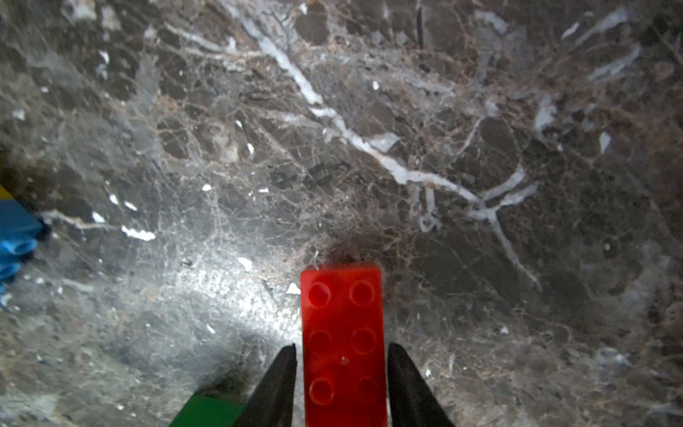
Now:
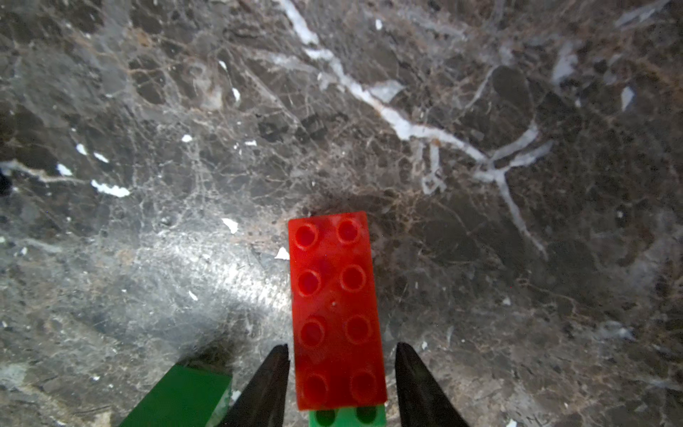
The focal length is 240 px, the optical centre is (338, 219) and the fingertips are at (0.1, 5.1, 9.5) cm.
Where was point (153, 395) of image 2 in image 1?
[174, 424]
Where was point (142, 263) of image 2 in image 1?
[164, 299]
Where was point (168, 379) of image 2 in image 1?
[188, 408]
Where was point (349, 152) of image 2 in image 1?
[352, 196]
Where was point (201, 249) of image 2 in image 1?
[218, 286]
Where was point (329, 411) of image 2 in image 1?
out of view
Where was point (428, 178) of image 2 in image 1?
[425, 218]
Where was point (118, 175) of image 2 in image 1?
[146, 221]
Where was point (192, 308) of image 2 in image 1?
[210, 340]
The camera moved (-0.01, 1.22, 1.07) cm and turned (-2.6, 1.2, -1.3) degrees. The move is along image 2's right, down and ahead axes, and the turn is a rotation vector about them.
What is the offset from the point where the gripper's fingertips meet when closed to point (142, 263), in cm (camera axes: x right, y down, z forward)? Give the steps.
In image 1: (164, 299)
Lens distortion: small, but non-square pixels can throw off triangulation
Depth by eye ≈ 11.7 cm
Right of the camera ≈ -9.6 cm
Down from the camera ≈ 2.0 cm
From the fingertips = (right, down, depth) - fingertips = (-9.6, 2.0, 11.7) - (0.1, 5.1, 9.5) = (-9.7, -3.1, 2.2) cm
Would closing now pinch that exact spot? no
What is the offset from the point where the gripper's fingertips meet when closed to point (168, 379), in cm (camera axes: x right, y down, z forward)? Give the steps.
In image 1: (188, 408)
Lens distortion: small
Corrected for the turn = (188, 408) rotated by (2.6, -1.2, 1.3) degrees = (182, 390)
Disparity in x = 182 - 168 = 14 px
Pixels from centre = 182 - 338 = -156 px
Depth = (focal length * move right - pixels from centre * move ahead) / disparity = (240 * (-0.01) - (-156) * 1.07) / 14 = (-2.4 - (-166.92)) / 14 = 164.52 / 14 = 11.8 cm
Right of the camera ≈ -8.4 cm
Down from the camera ≈ 7.3 cm
From the fingertips = (right, down, depth) - fingertips = (-8.4, 7.3, 11.8) - (0.1, 5.1, 9.5) = (-8.5, 2.2, 2.3) cm
Would closing now pinch that exact spot? no
